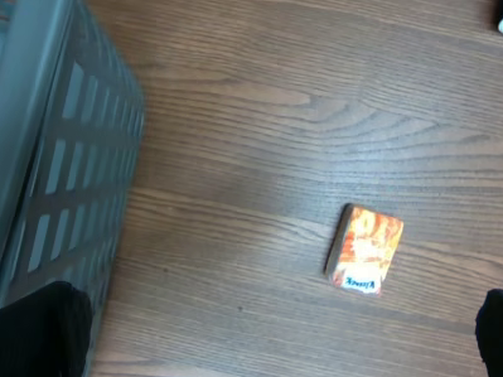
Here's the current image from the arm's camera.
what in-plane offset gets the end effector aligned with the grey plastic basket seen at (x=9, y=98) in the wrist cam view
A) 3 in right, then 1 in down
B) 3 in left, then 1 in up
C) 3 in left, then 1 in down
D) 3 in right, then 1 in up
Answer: B) 3 in left, then 1 in up
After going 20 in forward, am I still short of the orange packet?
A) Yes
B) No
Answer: B) No
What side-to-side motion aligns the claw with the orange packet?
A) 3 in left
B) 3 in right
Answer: B) 3 in right
